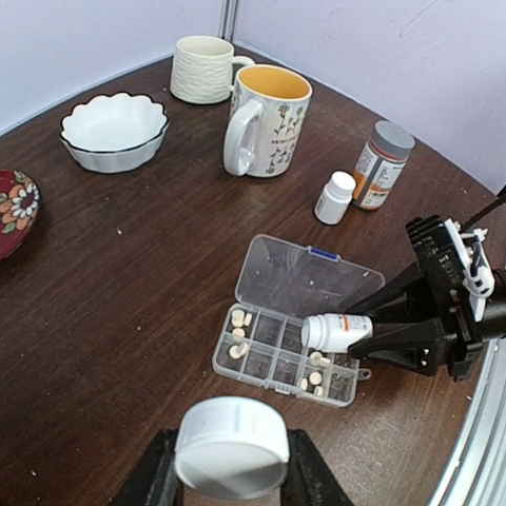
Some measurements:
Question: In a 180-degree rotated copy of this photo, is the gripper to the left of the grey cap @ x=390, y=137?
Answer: no

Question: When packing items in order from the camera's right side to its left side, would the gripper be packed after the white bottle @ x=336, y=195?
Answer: yes

